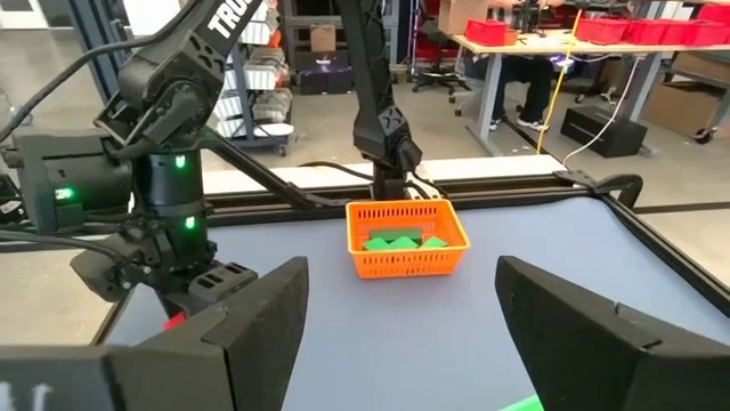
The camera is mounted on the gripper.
Q: Give me the depth of the point at [507, 42]. Use centimetres. Digits only.
A: 221.2
Q: Give me the depth of the point at [541, 394]. Use centimetres. Digits only.
A: 8.4
Q: Give me the depth of the point at [423, 27]. Use centimetres. Digits only.
A: 353.2
Q: Give me the depth of the point at [426, 282]. Use centimetres. Digits only.
A: 47.8
Q: Give me the depth of the point at [460, 151]. Use centimetres. Digits only.
A: 272.6
Q: Give me the depth of the point at [595, 364]. Use centimetres. Digits only.
A: 6.6
